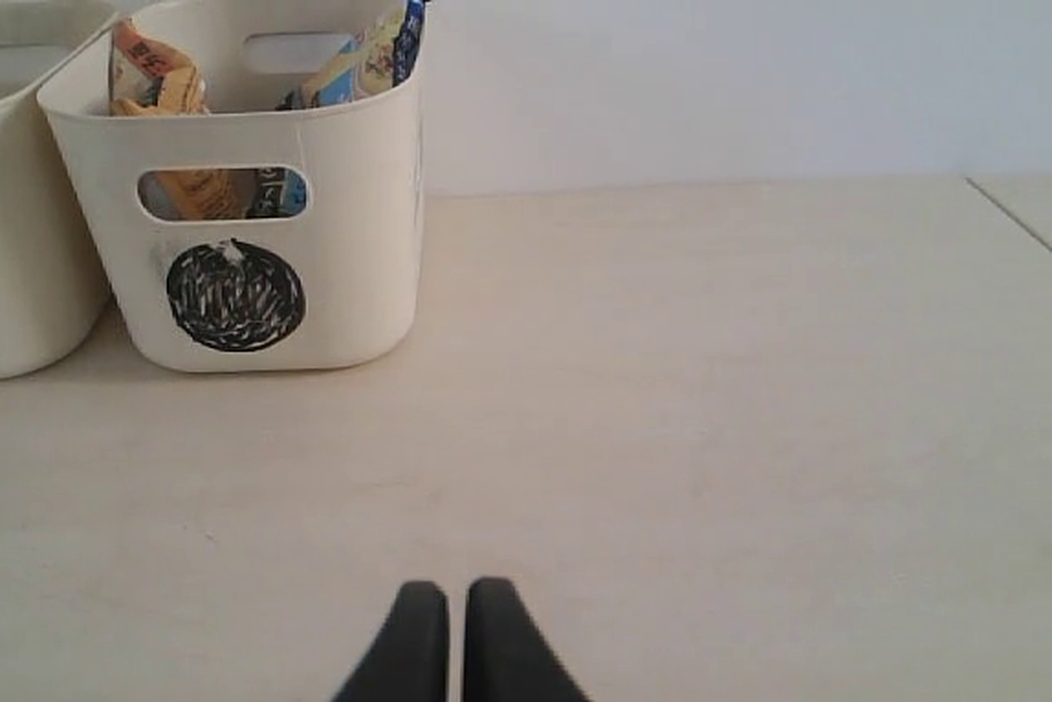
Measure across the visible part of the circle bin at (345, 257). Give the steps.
Real size ≈ 16.3 cm
Opposite edges: (75, 187), (420, 182)
Apparent size = √((420 − 75)² + (187 − 182)²) = 345 px
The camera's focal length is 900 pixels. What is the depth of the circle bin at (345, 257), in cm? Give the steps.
Distance = focal length × real size ÷ apparent size = 900 × 16.3 ÷ 345 = 42.5 cm
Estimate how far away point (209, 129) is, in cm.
39.0
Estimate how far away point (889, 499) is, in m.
0.385
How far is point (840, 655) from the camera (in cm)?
32.1
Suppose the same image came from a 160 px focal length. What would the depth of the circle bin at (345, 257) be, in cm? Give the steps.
Distance = focal length × real size ÷ apparent size = 160 × 16.3 ÷ 345 = 7.6 cm
